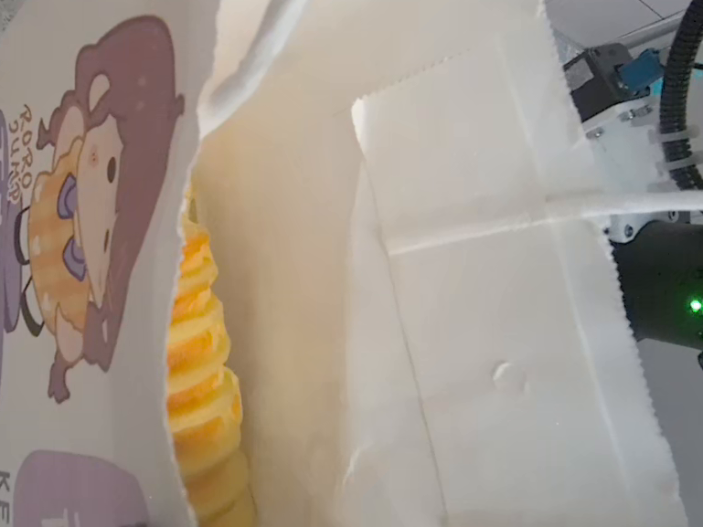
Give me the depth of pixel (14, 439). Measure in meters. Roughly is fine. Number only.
0.15
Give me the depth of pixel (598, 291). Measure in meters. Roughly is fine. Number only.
0.20
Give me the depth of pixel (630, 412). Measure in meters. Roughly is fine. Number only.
0.19
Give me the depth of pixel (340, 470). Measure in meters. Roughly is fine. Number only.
0.24
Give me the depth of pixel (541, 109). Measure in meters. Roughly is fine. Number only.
0.20
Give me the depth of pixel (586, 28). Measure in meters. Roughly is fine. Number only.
0.90
